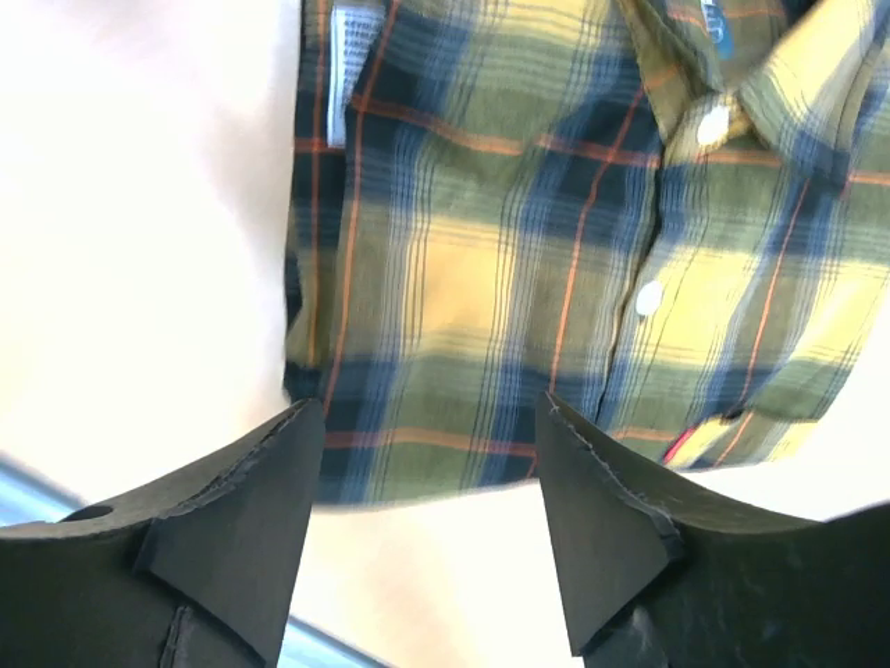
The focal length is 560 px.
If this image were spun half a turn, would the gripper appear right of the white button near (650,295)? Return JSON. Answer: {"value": "yes"}
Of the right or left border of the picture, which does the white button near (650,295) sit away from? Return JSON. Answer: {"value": "left"}
